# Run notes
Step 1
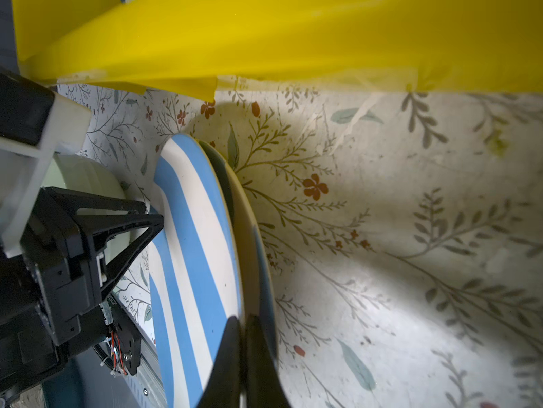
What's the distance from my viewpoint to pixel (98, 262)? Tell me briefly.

In camera coordinates, pixel (98, 262) has a depth of 153 millimeters.

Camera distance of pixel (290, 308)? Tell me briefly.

Pixel (290, 308) lies at roughly 152 millimeters from the camera.

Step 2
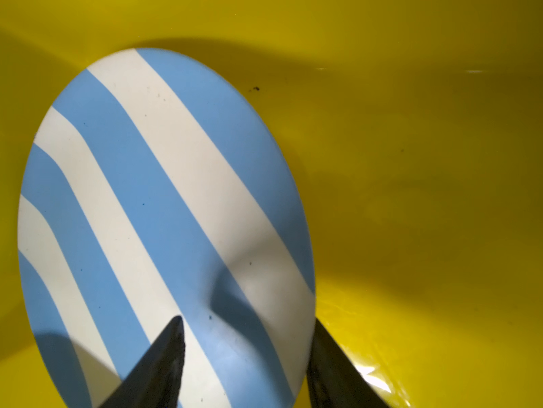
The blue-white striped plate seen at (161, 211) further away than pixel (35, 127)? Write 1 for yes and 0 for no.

0

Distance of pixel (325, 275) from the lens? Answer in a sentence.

From where the picture was taken, pixel (325, 275) is about 128 millimeters away.

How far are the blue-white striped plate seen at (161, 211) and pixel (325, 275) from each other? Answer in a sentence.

The Euclidean distance from the blue-white striped plate seen at (161, 211) to pixel (325, 275) measures 92 millimeters.

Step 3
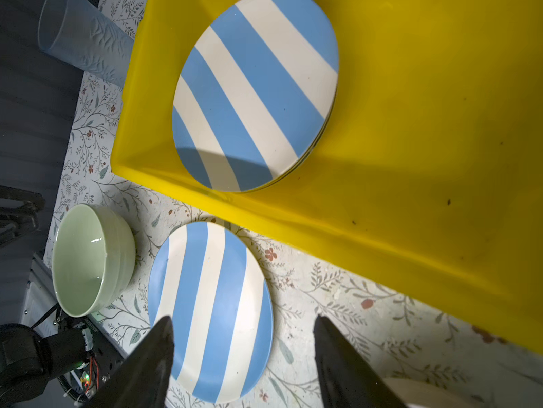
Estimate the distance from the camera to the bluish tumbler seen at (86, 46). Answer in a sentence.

The bluish tumbler seen at (86, 46) lies at roughly 263 millimeters from the camera.

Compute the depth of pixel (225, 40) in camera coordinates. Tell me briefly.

The distance between the lens and pixel (225, 40) is 257 millimeters.

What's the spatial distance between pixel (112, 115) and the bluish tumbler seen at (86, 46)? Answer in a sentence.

Between pixel (112, 115) and the bluish tumbler seen at (86, 46), the distance is 170 millimeters.

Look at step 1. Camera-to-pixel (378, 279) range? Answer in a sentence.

The estimated depth of pixel (378, 279) from the camera is 121 millimeters.

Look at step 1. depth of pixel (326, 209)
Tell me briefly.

The distance between the lens and pixel (326, 209) is 131 millimeters.

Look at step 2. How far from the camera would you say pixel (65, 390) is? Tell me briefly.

Pixel (65, 390) lies at roughly 132 millimeters from the camera.

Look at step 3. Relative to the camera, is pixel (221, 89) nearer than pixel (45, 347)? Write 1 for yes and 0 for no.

1

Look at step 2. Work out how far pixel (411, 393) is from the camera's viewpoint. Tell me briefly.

The depth of pixel (411, 393) is 120 millimeters.

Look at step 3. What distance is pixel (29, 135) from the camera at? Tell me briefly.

The picture puts pixel (29, 135) at a depth of 454 millimeters.

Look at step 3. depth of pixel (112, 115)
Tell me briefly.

Measured from the camera, pixel (112, 115) is 413 millimeters away.

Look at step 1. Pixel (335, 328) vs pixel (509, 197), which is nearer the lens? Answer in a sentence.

Measured from the camera, the closer of pixel (335, 328) and pixel (509, 197) is pixel (509, 197).

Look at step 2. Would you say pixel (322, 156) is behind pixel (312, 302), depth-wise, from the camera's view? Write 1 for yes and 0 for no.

1

